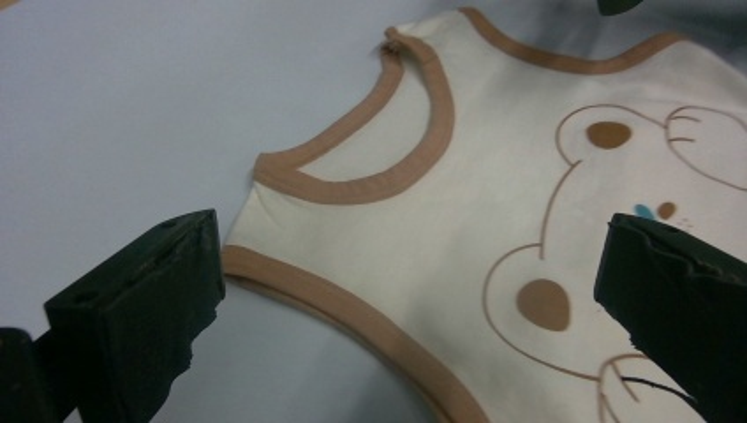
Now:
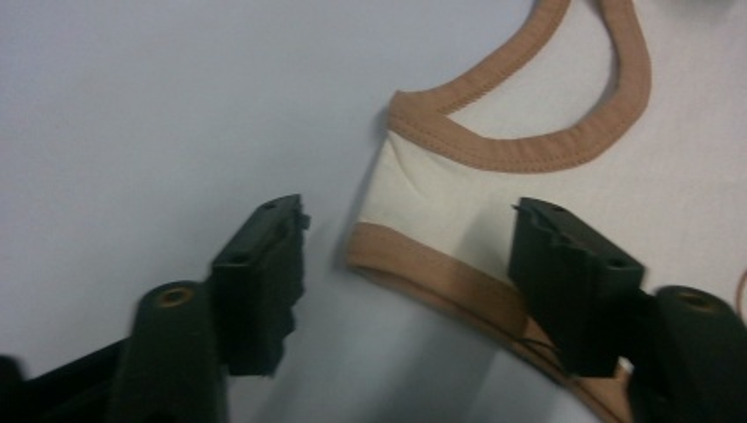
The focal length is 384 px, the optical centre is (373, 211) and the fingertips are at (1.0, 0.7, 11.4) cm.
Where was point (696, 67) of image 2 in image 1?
[488, 122]
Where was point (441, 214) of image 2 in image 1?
[288, 236]
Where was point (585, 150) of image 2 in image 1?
[396, 186]
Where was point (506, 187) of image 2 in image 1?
[338, 215]
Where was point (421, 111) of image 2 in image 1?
[278, 167]
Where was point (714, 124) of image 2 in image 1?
[493, 161]
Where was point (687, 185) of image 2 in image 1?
[467, 206]
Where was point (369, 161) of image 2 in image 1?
[242, 202]
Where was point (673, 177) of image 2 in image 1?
[458, 200]
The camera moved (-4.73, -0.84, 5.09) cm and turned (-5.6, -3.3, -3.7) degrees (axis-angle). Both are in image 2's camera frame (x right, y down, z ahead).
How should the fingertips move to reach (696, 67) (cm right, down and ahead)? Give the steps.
Same point in image 1: (488, 122)
Lens distortion: small
With the camera's turn undone = (488, 122) rotated by (5.6, 3.3, 3.7) degrees = (523, 88)
Disparity in x = 523 − 696 = -173 px
Pixels from centre = 523 − 373 = 150 px
Depth = (focal length × move right − pixels from centre × move ahead) ÷ disparity = (384 × (-4.73) − 150 × 5.09) ÷ (-173) = (-1816.32 − 763.5) ÷ (-173) = -2579.82 ÷ (-173) = 14.9 cm
Right of the camera ≈ 12.7 cm
Down from the camera ≈ -5.7 cm
Offset = (right, down, depth) − fingertips = (12.7, -5.7, 14.9) − (1.0, 0.7, 11.4) = (11.7, -6.4, 3.5) cm
Between the fingers? no
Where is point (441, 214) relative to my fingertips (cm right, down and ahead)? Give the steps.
Same point in image 1: (288, 236)
Lens distortion: small
With the camera's turn undone = (288, 236) rotated by (5.6, 3.3, 3.7) degrees = (311, 194)
Disparity in x = 311 − 441 = -130 px
Pixels from centre = 311 − 373 = -62 px
Depth = (focal length × move right − pixels from centre × move ahead) ÷ disparity = (384 × (-4.73) − (-62) × 5.09) ÷ (-130) = (-1816.32 − (-315.58)) ÷ (-130) = -1500.74 ÷ (-130) = 11.5 cm
Right of the camera = (x − centre x) × depth ÷ focal length = (441 − 373) × 11.5 ÷ 384 = 2.0 cm
Down from the camera = (y − centre y) × depth ÷ focal length = (214 − 211) × 11.5 ÷ 384 = 0.1 cm
Offset = (right, down, depth) − fingertips = (2.0, 0.1, 11.5) − (1.0, 0.7, 11.4) = (1.0, -0.6, 0.1) cm
Between the fingers? yes
